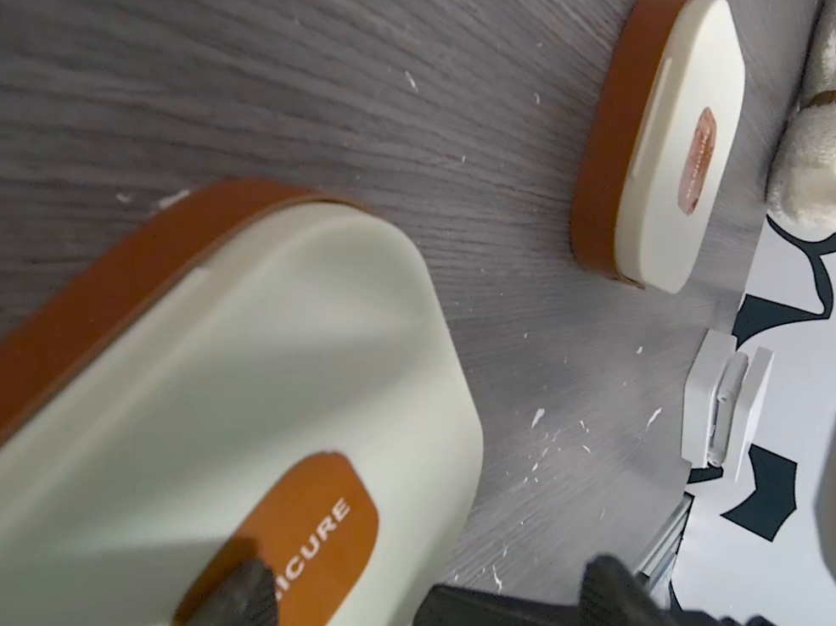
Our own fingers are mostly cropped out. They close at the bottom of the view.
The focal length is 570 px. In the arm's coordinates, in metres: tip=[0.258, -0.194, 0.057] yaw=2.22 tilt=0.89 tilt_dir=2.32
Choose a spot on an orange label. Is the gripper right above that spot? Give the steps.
Orange label: at (307, 531)
Where the gripper would land: (348, 544)
Offset right in the picture ≈ -0.010 m
Offset up in the picture ≈ 0.010 m
Picture right, in the arm's axes = (cos(yaw), sin(yaw)) = (cos(2.22), sin(2.22)) = (-0.605, 0.797)
Picture up, in the arm's axes = (-sin(yaw), cos(yaw)) = (-0.797, -0.605)
Move = offset right × picture right + offset up × picture up = -0.010 × (-0.605, 0.797) + 0.010 × (-0.797, -0.605) = (-0.002, -0.014) m
Goal = tip + move = (0.258, -0.194) + (-0.002, -0.014) = (0.256, -0.208) m
Length of the move = √((-0.002)² + (-0.014)²) = 0.014 m
Lined up (within 0.02 m)? 0.014 < 0.02, so yes
